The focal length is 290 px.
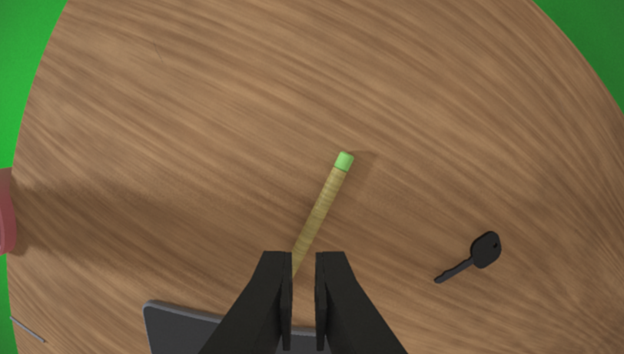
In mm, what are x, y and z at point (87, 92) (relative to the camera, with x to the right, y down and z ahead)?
(-162, -61, 155)

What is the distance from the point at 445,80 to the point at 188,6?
169 millimetres

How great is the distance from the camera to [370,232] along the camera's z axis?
0.169m

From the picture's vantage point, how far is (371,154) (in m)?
0.163

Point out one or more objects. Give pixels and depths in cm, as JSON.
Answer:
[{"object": "pen", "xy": [320, 208], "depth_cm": 15.8}, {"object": "phone", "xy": [195, 326], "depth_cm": 17.0}, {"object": "key", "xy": [478, 255], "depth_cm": 16.9}]

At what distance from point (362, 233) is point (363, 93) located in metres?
0.083

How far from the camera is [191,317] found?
169 mm

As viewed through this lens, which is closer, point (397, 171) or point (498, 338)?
point (397, 171)

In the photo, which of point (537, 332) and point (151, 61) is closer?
point (151, 61)

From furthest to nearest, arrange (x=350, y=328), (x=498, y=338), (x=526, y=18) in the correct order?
1. (x=498, y=338)
2. (x=526, y=18)
3. (x=350, y=328)

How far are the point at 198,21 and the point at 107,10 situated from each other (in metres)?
0.083

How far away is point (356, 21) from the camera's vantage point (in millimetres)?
152

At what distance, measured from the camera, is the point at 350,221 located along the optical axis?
168 mm

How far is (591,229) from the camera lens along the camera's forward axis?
0.564 feet

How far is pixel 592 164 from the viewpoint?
0.537ft

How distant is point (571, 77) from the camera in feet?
0.505

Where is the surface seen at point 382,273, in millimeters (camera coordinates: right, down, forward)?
(45, 62, 173)

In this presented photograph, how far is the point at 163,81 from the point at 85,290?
0.617 ft
